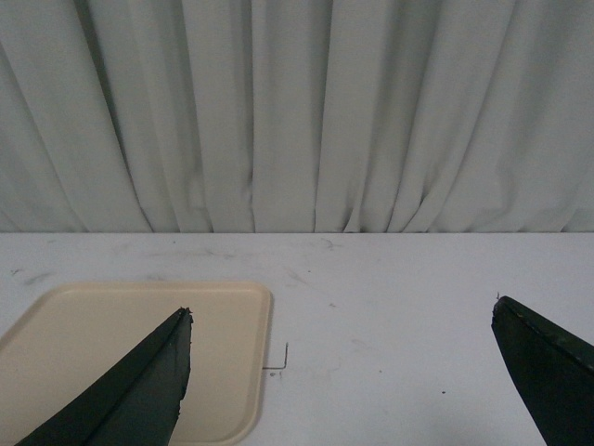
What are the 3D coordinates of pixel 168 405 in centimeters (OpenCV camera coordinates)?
(-3.1, 4.2, 8.7)

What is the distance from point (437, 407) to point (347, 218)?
32.2cm

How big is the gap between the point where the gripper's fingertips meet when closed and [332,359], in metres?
0.334

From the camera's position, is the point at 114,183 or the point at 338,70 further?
the point at 114,183

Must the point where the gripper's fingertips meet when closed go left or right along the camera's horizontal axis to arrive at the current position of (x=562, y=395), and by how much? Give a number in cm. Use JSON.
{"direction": "right", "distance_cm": 4.6}

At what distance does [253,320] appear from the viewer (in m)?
0.458

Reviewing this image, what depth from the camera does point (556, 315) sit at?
0.463 m

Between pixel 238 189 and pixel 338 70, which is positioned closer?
pixel 338 70

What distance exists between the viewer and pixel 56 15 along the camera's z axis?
431mm

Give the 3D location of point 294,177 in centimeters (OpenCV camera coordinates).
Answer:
(-0.5, -7.7, 56.1)

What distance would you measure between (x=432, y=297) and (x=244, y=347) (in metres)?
0.256

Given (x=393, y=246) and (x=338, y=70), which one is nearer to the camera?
(x=338, y=70)

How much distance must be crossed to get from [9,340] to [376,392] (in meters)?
0.424

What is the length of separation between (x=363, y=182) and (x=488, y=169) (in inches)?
7.27

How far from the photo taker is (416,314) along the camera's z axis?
1.529 feet

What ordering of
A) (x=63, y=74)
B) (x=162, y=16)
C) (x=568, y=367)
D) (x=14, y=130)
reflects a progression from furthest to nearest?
(x=14, y=130) → (x=63, y=74) → (x=162, y=16) → (x=568, y=367)

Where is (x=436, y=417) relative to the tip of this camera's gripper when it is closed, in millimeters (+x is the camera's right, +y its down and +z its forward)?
(125, 159, 250)

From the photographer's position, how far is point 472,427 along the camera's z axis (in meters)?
0.341

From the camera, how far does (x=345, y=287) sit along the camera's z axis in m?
0.513

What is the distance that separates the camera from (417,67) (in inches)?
18.62

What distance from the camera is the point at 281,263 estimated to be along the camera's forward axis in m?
0.561

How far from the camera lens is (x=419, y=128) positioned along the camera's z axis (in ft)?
1.643

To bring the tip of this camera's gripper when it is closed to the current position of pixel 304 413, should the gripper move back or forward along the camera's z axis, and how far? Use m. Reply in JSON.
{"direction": "forward", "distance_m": 0.254}

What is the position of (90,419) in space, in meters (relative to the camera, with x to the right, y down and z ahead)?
(-0.037, 0.034, 0.066)

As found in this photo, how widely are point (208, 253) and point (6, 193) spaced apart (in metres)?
0.344

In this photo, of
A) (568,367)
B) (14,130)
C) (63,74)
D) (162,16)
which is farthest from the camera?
(14,130)
